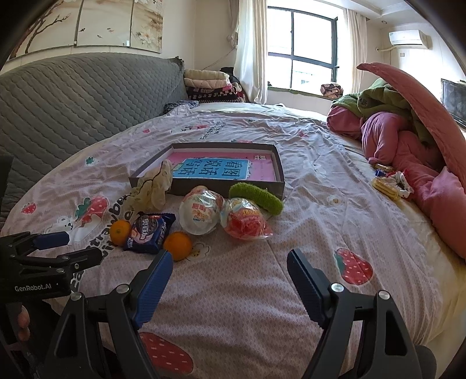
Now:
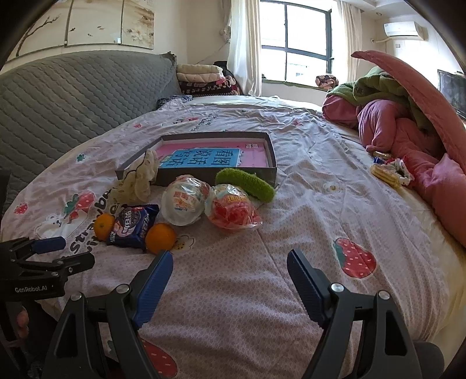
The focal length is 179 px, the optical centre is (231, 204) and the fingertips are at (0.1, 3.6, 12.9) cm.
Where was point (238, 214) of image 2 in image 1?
[252, 227]
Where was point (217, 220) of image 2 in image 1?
[233, 231]
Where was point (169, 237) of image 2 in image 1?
[187, 245]
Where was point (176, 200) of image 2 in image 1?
[195, 212]
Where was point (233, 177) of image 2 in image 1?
[247, 191]
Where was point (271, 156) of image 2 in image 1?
[279, 169]
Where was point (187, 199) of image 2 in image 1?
[204, 211]
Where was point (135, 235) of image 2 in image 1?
[153, 242]
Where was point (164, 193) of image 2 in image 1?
[182, 204]
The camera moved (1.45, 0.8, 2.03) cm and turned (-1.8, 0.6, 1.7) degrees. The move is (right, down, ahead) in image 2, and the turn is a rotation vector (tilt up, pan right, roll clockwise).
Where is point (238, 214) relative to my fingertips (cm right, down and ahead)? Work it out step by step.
Same point in image 1: (252, 227)
Lens distortion: small
Without the rotation = (252, 227) rotated by (1.8, -0.6, -1.7) degrees = (251, 221)
Shift in x = 251 − 238 = 13 px
Pixels from centre = 251 − 231 = 20 px
Depth = (focal length × move right − pixels from centre × move ahead) / shift = (179 × 1.45 − 20 × 2.03) / 13 = (259.55 − 40.6) / 13 = 218.95 / 13 = 16.8 cm
Right of the camera = (x − centre x) × depth / focal length = (238 − 231) × 16.8 / 179 = 0.7 cm
Down from the camera = (y − centre y) × depth / focal length = (214 − 204) × 16.8 / 179 = 0.9 cm
Offset = (right, down, depth) − fingertips = (0.7, 0.9, 16.8) − (0.1, 3.6, 12.9) = (0.6, -2.7, 3.9) cm
Is that point where the fingertips would close? no
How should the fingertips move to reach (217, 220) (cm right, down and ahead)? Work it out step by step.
Same point in image 1: (233, 231)
Lens distortion: small
Without the rotation = (233, 231) rotated by (1.8, -0.6, -1.7) degrees = (232, 225)
Shift in x = 232 − 217 = 15 px
Pixels from centre = 232 − 231 = 1 px
Depth = (focal length × move right − pixels from centre × move ahead) / shift = (179 × 1.45 − 1 × 2.03) / 15 = (259.55 − 2.03) / 15 = 257.52 / 15 = 17.2 cm
Right of the camera = (x − centre x) × depth / focal length = (217 − 231) × 17.2 / 179 = -1.3 cm
Down from the camera = (y − centre y) × depth / focal length = (220 − 204) × 17.2 / 179 = 1.5 cm
Offset = (right, down, depth) − fingertips = (-1.3, 1.5, 17.2) − (0.1, 3.6, 12.9) = (-1.4, -2.1, 4.3) cm
Is that point where the fingertips would close? no
